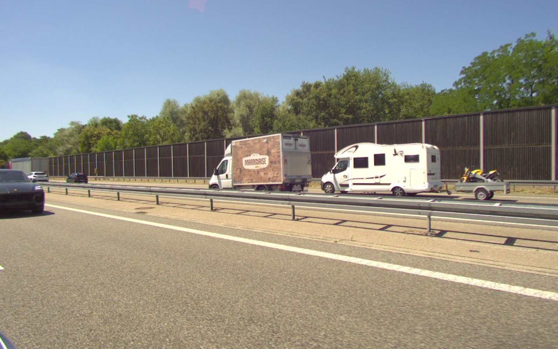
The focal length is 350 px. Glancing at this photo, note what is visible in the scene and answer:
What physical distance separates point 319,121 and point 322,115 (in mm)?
953

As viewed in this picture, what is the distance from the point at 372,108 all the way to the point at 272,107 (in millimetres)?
14579

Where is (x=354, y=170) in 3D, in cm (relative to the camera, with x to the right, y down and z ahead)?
(299, -15, 1385)

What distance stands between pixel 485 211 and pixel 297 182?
827cm

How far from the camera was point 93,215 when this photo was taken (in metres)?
12.8

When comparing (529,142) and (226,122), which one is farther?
(226,122)

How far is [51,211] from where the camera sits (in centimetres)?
1416

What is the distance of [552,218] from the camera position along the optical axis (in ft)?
20.6

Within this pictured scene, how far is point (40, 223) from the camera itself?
10.9 metres

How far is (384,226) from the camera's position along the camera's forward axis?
29.9ft

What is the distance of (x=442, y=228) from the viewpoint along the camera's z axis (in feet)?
28.2

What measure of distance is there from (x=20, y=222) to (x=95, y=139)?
70.8 m

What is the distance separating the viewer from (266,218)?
1128cm

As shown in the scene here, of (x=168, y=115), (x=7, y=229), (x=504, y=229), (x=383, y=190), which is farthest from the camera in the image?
(x=168, y=115)

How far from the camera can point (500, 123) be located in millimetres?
23864

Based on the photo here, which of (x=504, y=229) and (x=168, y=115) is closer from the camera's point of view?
(x=504, y=229)

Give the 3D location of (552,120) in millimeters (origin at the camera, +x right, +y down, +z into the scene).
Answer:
(17251, -3301, 22033)

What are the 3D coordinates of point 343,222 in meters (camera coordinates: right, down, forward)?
(1.83, 1.31, 9.84)

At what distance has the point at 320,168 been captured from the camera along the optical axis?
1384 cm

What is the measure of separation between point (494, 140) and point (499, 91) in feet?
26.2

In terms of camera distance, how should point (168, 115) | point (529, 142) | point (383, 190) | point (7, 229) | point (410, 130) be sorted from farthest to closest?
1. point (168, 115)
2. point (410, 130)
3. point (529, 142)
4. point (383, 190)
5. point (7, 229)

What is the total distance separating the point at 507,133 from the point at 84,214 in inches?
999

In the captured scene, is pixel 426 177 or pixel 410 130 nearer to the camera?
pixel 426 177
